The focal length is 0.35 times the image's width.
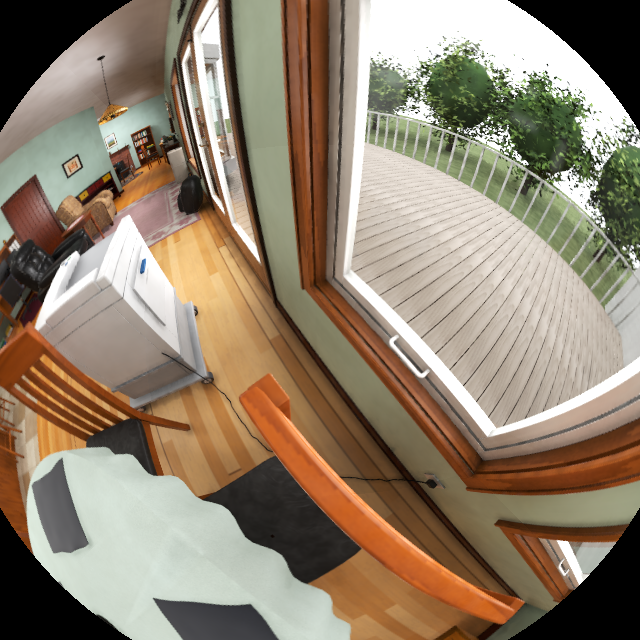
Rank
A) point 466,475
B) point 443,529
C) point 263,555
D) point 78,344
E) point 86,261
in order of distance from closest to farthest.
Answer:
point 263,555
point 466,475
point 78,344
point 86,261
point 443,529

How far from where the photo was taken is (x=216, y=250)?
1845mm

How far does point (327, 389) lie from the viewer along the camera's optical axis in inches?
45.81

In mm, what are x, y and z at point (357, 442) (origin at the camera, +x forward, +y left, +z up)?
(1001, -189, -617)

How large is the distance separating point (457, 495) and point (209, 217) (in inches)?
121.27

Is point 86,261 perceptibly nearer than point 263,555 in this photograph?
No

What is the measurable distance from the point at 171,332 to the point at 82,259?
0.646 m

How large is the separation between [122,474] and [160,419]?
0.529 meters

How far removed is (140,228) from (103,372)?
272.9 cm

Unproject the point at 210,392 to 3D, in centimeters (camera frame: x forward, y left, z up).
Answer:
(113.8, 63.2, -41.8)

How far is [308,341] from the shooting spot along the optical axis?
4.050ft

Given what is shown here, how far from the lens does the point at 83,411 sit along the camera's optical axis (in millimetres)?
449

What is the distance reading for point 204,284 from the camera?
160.7 cm

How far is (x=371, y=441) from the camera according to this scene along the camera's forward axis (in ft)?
3.282

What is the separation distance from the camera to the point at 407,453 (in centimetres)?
74.4

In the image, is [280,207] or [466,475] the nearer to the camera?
[466,475]

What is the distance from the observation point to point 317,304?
2.504 feet

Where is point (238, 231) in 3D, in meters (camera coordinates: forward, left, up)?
(1.577, 0.638, 0.692)

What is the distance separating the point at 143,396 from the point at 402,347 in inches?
54.48

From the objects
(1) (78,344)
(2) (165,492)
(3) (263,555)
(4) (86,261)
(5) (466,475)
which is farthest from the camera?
(4) (86,261)

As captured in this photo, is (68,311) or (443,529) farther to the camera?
(443,529)

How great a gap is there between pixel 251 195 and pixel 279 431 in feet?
3.041

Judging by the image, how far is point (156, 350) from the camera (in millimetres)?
813
